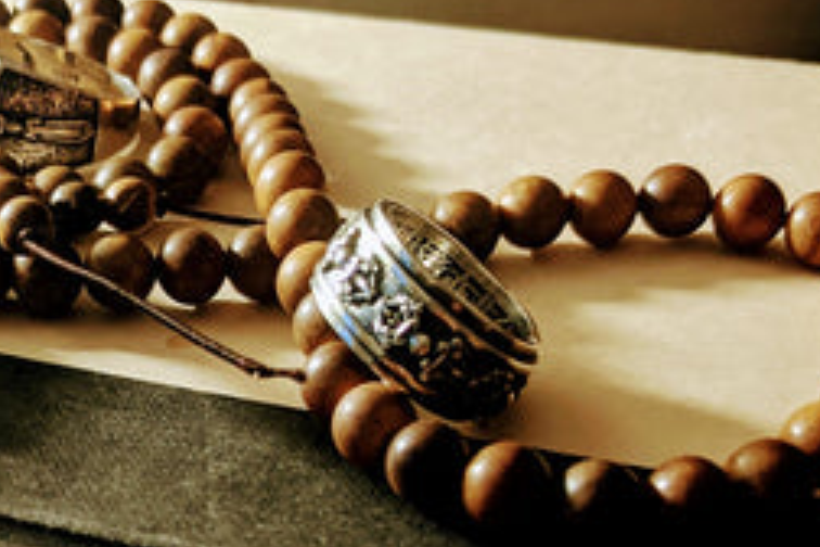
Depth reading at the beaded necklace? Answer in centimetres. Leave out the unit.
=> 32.3
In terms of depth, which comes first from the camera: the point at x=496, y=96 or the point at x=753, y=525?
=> point at x=753, y=525
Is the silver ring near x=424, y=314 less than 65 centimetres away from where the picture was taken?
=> Yes.
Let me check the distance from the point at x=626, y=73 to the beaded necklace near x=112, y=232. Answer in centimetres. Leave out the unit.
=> 8.8
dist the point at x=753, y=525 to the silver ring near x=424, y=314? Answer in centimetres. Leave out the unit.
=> 3.7
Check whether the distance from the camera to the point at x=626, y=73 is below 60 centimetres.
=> Yes.
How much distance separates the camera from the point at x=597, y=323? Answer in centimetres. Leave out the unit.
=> 31.1
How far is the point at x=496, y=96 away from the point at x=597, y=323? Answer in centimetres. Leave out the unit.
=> 6.8
